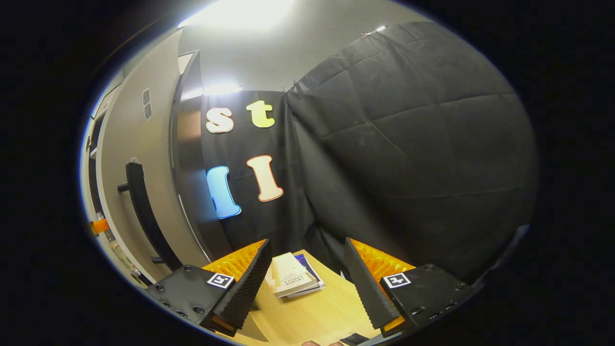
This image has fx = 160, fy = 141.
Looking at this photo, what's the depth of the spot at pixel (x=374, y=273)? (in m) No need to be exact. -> It's about 0.08 m away.
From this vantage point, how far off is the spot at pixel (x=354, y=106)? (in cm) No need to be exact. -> Approximately 63 cm.
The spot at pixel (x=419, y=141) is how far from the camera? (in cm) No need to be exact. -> It's 43 cm away.
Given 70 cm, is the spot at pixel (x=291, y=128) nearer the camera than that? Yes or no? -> No.
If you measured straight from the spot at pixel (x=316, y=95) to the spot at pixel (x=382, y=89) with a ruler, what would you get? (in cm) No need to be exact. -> It comes to 49 cm.
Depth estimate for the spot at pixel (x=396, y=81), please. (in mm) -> Roughly 422 mm from the viewpoint.
